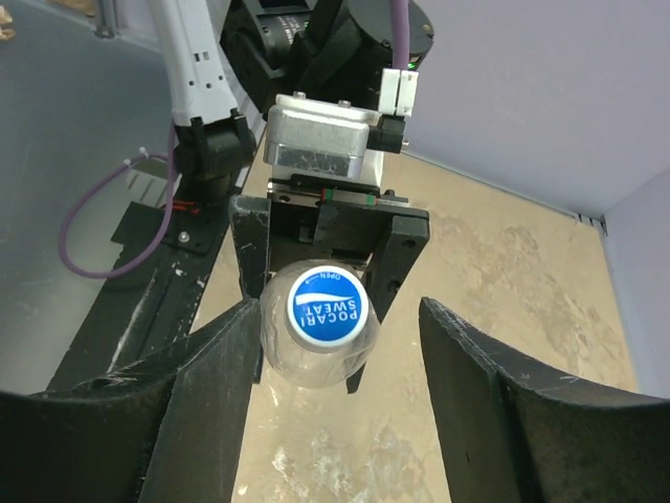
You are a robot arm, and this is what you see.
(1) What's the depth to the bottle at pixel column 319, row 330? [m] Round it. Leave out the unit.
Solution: 0.14
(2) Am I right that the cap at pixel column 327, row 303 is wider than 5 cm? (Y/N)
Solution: N.
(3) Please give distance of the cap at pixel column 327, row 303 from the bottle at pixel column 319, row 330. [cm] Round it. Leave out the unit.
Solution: 1
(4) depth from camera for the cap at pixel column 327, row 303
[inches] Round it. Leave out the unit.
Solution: 6
